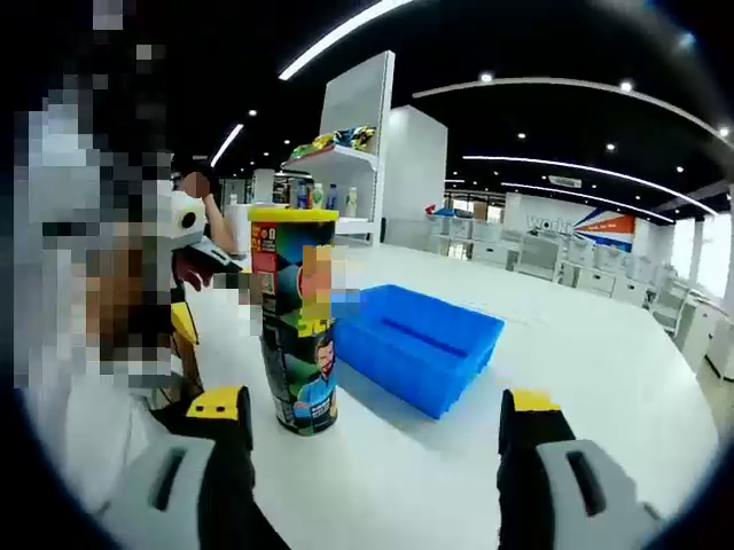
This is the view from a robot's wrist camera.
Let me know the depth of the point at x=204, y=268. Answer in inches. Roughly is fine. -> Its depth is about 11 in.
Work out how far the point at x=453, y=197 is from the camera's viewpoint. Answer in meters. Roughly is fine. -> I'd estimate 5.34 m.
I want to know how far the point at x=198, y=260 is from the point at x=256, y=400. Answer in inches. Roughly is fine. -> I get 8 in.
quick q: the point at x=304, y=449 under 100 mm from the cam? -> No.
